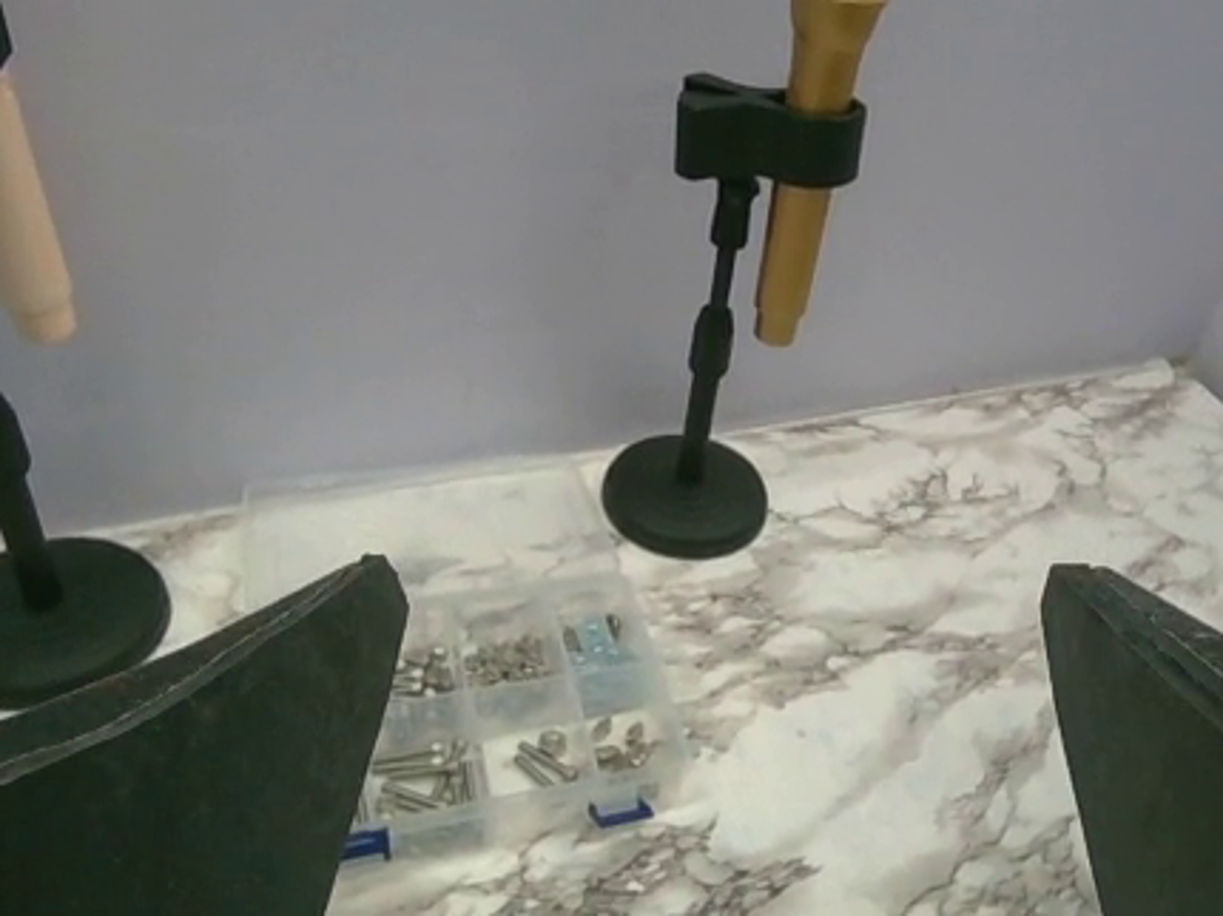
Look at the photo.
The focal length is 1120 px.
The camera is 20 inches above the table.
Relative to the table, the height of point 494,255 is 6 inches.
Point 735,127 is 11 inches above the table.
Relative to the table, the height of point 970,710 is 0 inches.
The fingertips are 15 inches off the table.
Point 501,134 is 9 inches above the table.
